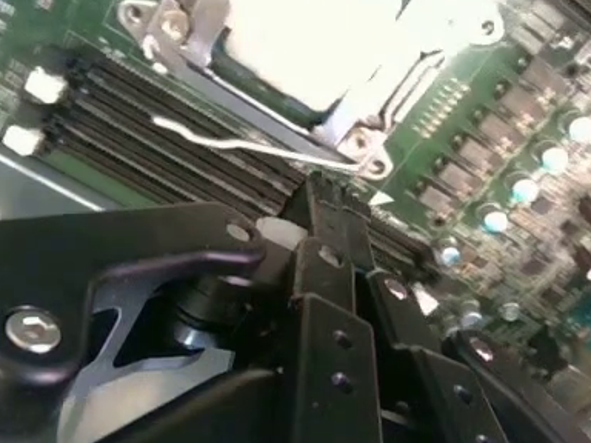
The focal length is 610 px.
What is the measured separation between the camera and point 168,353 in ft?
0.344

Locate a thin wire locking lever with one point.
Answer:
[231,143]

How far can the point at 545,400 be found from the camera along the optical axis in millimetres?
110

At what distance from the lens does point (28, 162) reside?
210 mm

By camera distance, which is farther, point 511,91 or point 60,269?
point 511,91

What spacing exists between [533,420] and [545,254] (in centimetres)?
14.2

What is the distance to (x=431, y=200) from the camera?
21.3cm

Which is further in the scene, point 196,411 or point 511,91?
point 511,91

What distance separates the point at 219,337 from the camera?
10.8 cm

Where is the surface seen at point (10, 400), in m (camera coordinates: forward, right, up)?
(0.064, -0.031, -0.019)

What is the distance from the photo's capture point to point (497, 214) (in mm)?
214

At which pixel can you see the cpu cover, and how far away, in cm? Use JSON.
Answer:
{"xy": [185, 13], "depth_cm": 18.4}

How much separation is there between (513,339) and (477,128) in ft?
0.321

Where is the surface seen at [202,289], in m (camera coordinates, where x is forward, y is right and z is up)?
(0.104, -0.016, -0.012)

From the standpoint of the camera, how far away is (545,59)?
19.7 centimetres

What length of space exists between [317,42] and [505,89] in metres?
0.062

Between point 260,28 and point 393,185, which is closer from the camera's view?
point 260,28

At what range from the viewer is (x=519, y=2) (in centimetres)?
18.8

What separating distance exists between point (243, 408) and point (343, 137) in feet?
0.449
